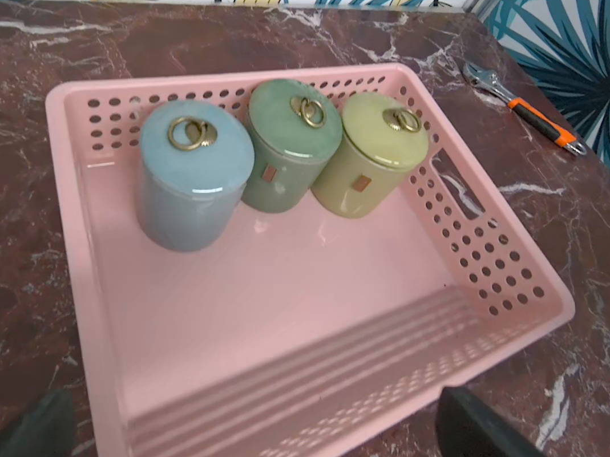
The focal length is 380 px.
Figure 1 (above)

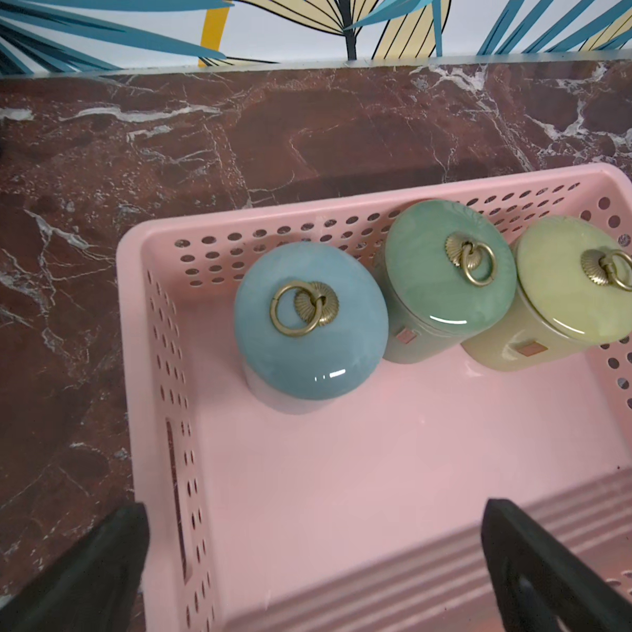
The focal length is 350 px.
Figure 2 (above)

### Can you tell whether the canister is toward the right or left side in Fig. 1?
left

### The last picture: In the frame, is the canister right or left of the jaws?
right

